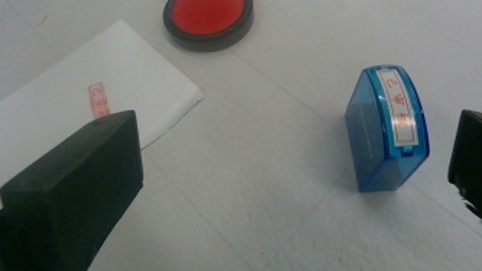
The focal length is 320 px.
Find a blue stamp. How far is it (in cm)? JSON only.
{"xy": [390, 126], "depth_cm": 13.2}
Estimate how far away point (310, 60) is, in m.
0.22
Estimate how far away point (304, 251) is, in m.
0.16
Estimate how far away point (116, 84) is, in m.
0.23
